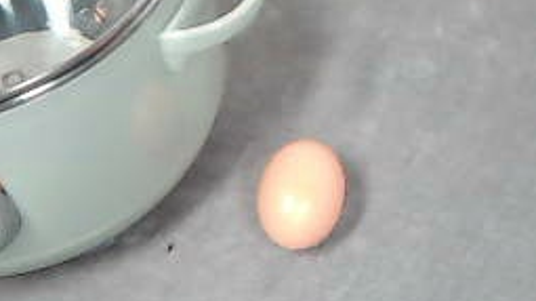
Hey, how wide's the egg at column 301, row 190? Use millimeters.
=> 43 millimeters
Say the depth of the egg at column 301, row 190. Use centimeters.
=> 45.6 centimeters
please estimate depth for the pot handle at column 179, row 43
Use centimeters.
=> 41.1 centimeters
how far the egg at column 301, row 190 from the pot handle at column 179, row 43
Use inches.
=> 3.9 inches
